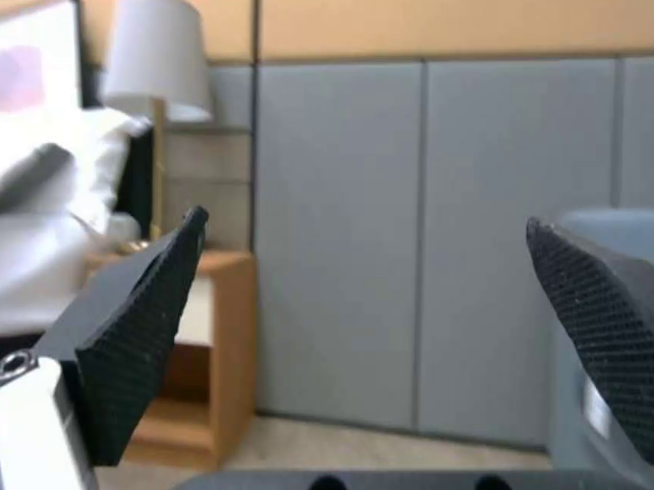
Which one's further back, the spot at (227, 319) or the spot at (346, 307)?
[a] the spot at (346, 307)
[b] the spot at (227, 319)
a
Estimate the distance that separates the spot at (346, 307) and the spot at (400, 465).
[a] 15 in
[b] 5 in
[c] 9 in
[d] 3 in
a
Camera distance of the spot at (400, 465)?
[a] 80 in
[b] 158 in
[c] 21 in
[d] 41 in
d
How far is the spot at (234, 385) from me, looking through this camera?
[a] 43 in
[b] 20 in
a
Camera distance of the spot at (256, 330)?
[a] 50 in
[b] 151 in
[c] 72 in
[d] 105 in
a
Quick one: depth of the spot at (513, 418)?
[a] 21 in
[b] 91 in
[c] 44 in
c
